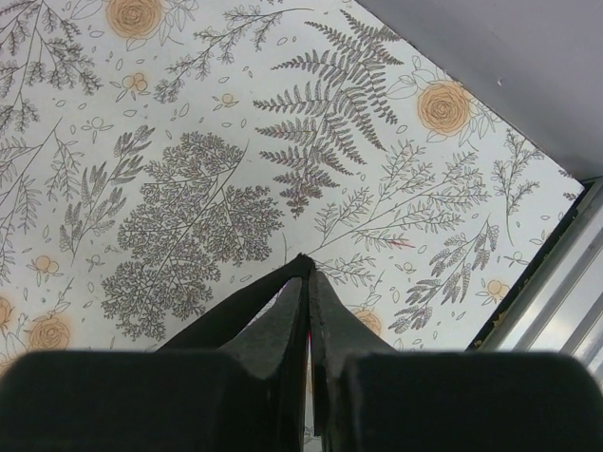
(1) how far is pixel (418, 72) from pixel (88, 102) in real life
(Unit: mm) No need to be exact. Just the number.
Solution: 241
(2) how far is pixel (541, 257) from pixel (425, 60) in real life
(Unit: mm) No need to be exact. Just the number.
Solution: 173
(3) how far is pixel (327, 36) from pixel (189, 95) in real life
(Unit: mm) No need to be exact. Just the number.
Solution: 110
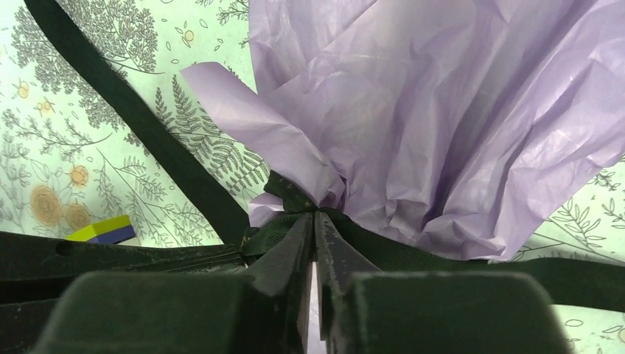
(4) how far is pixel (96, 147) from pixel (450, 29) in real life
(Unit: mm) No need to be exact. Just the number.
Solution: 278
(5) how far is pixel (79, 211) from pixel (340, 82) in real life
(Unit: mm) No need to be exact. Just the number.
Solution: 264
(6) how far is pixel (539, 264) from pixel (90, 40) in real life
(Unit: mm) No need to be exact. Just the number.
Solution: 354
